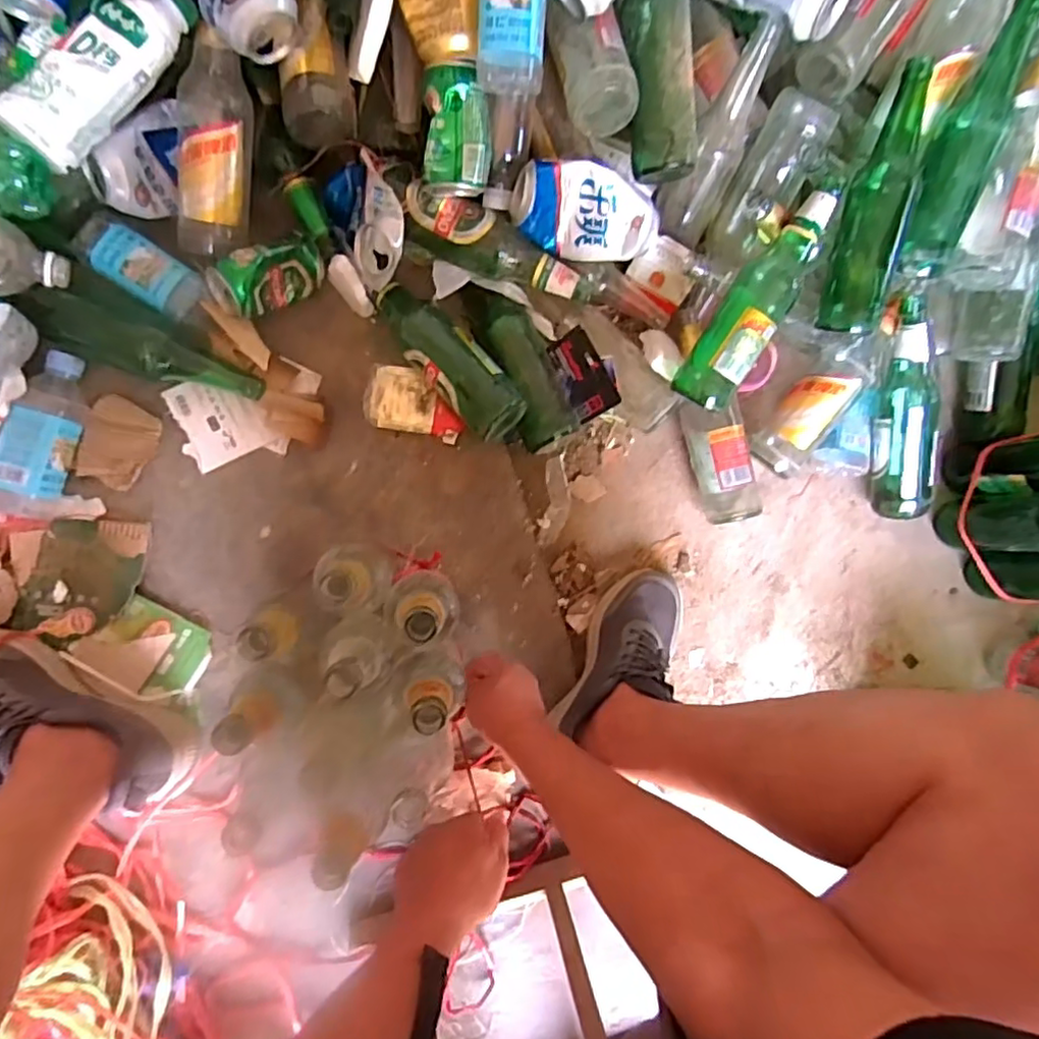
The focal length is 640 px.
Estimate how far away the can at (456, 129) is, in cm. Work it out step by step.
Opposite edges: (458, 63), (456, 193)
Physical span ≈ 13.1 cm
Span in the image = sqrt((458 - 456)^2 + (193 - 63)^2) = 130 px
Depth = focal length * physical span / span in the image = 640 * 13.1 / 130 = 64.5 cm
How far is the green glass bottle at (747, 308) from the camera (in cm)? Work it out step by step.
Opposite edges: (838, 180), (694, 403)
Physical span ≈ 28.6 cm
Span in the image = sqrt((838 - 694)^2 + (403 - 180)^2) = 265 px
Depth = focal length * physical span / span in the image = 640 * 28.6 / 265 = 69.1 cm
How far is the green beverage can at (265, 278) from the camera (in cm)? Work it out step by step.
Opposite edges: (211, 293), (318, 250)
Physical span ≈ 12.2 cm
Span in the image = sqrt((318 - 211)^2 + (293 - 250)^2) = 115 px
Depth = focal length * physical span / span in the image = 640 * 12.2 / 115 = 67.9 cm
